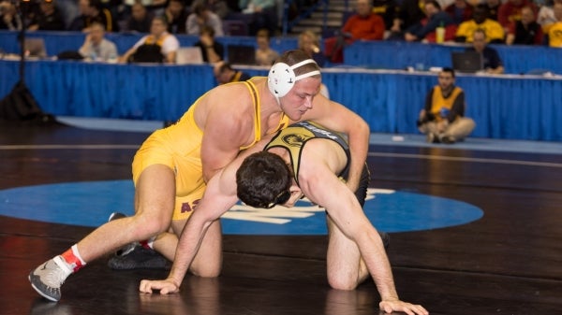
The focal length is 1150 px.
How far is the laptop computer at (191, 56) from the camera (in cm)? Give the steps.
Endpoints: (176, 56), (202, 56)
True span ≈ 35.3 cm
Span in pixels = 202 - 176 = 26 px
Distance = focal length × true span / span in pixels = 1150 × 35.3 / 26 = 1561.3 cm
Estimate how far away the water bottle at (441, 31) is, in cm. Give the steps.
Endpoints: (440, 22), (440, 43)
True span ≈ 29.7 cm
Span in pixels = 43 - 22 = 21 px
Distance = focal length × true span / span in pixels = 1150 × 29.7 / 21 = 1626.4 cm
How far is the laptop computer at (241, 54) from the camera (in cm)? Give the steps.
Endpoints: (227, 54), (254, 54)
True span ≈ 36.3 cm
Span in pixels = 254 - 227 = 27 px
Distance = focal length × true span / span in pixels = 1150 × 36.3 / 27 = 1546.1 cm
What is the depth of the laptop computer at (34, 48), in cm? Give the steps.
Endpoints: (24, 48), (45, 48)
True span ≈ 29.5 cm
Span in pixels = 45 - 24 = 21 px
Distance = focal length × true span / span in pixels = 1150 × 29.5 / 21 = 1615.5 cm
